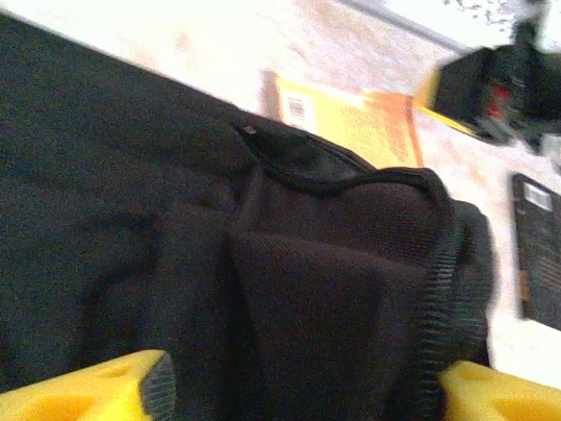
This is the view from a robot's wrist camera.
The distance from the camera to the surface at <148, 48> is 375 millimeters.
Between the surface at <35, 20> and the surface at <252, 153>, the one closer to the camera is the surface at <252, 153>.
In the real scene, the surface at <35, 20> and the surface at <502, 134> are separated by 377 millimeters, point to point.
The camera is separated from the surface at <502, 134> by 299 millimeters.
The distance between the camera and the surface at <256, 142> comes out to 274 millimeters.
distance from the surface at <441, 60> to the surface at <256, 142> is roughly 446 millimeters
From the lens, the surface at <499, 345> is about 417 millimeters away.
